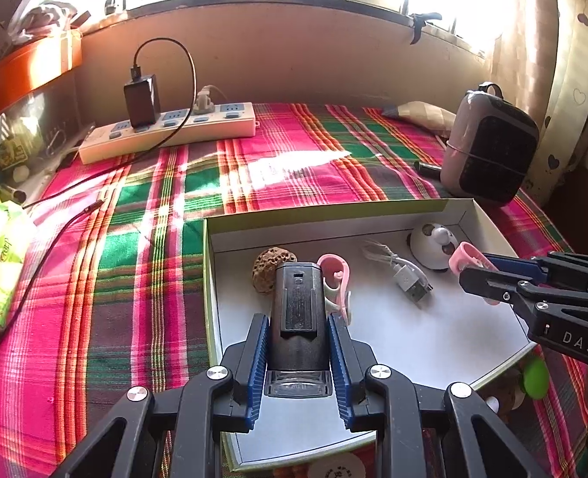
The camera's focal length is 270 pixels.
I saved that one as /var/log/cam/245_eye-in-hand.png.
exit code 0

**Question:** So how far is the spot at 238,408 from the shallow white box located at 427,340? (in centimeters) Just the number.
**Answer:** 14.1

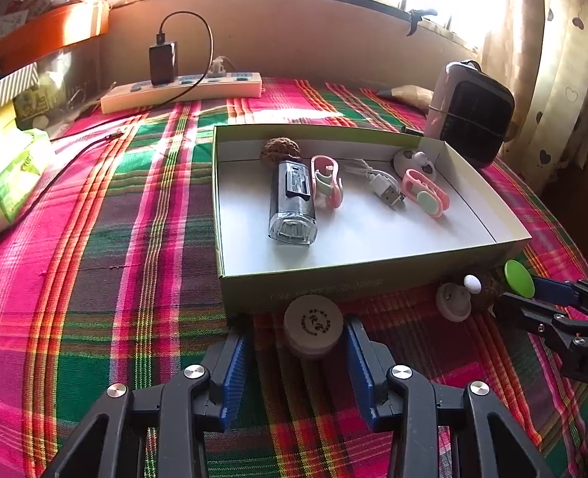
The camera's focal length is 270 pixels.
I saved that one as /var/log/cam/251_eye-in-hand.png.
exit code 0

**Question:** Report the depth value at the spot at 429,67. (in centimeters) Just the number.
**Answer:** 51.0

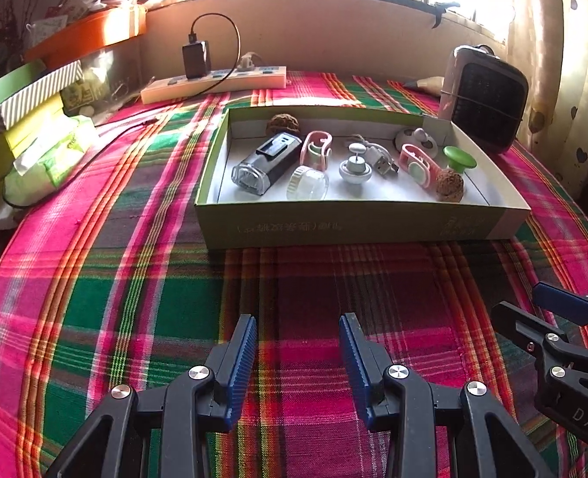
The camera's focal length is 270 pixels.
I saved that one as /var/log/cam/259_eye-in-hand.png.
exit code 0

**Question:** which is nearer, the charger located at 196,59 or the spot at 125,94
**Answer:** charger located at 196,59

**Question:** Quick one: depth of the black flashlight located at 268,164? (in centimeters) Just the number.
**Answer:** 18.7

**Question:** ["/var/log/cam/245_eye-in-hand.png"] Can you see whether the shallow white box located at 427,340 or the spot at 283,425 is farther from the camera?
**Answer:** shallow white box located at 427,340

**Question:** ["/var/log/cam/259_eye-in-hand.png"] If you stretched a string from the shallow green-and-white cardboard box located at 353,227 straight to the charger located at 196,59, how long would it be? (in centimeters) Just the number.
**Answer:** 40.6

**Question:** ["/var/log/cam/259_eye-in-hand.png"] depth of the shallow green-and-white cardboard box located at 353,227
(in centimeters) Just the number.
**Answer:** 15.2

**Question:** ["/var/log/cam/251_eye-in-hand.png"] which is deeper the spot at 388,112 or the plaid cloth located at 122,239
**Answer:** spot at 388,112

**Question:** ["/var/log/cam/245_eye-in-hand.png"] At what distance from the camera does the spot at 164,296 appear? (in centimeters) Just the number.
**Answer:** 16.5

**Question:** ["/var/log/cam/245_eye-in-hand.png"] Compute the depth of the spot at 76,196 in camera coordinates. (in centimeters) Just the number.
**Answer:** 23.3

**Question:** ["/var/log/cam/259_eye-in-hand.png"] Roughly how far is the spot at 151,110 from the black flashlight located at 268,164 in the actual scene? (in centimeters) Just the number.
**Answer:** 30.5

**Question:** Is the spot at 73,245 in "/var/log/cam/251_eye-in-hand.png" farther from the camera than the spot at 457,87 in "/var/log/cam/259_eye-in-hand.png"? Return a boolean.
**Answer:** false

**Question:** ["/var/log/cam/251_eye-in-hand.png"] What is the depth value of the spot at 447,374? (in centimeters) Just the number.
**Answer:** 11.7

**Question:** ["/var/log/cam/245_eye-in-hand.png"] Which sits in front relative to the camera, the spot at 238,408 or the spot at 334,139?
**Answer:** spot at 238,408

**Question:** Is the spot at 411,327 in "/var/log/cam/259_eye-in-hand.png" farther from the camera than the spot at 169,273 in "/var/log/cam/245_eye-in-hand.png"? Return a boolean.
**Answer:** false

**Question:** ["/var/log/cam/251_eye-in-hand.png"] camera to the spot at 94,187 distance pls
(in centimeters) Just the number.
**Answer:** 18.3

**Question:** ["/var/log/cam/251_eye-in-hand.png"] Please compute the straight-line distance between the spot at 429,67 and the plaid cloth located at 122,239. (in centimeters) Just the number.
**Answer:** 71.9

